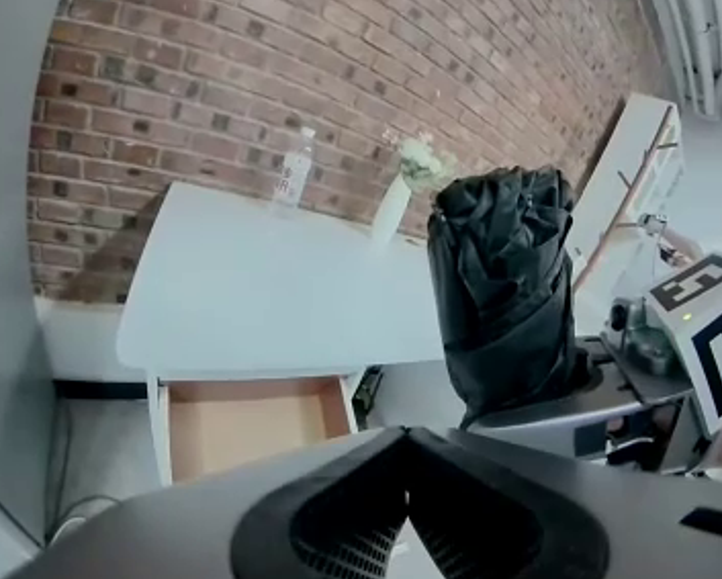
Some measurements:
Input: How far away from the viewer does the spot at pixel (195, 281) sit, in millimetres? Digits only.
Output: 417
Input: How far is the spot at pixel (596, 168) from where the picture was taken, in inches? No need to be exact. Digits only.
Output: 52
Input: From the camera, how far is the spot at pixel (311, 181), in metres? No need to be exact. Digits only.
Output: 0.87
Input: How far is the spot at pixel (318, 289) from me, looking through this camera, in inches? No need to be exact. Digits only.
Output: 21
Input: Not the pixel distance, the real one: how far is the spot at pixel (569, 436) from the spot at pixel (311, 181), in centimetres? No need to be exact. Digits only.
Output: 87
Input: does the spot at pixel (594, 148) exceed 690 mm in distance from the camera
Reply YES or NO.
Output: YES
